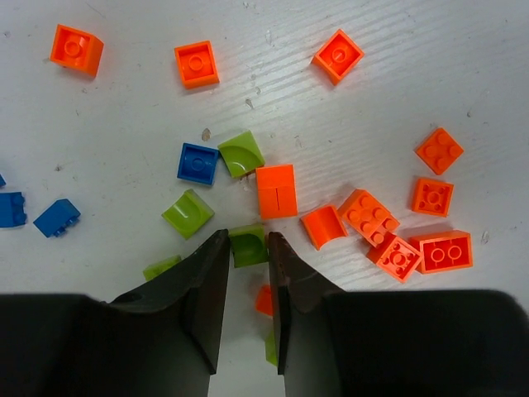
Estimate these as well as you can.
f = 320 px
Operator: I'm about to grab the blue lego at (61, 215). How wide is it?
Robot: 1.1cm
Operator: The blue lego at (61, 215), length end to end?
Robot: 1.7cm
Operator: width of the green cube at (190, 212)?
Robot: 1.7cm
